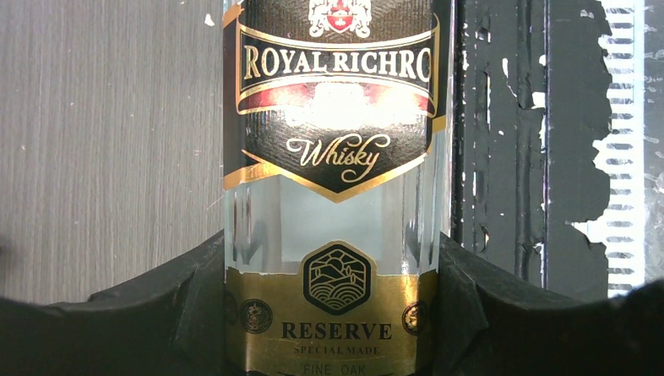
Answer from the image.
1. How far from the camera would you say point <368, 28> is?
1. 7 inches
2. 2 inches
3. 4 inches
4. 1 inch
3
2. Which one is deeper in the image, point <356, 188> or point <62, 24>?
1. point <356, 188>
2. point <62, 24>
2
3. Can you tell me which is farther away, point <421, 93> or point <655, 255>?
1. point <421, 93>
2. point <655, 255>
2
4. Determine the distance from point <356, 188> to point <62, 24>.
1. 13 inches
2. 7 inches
1
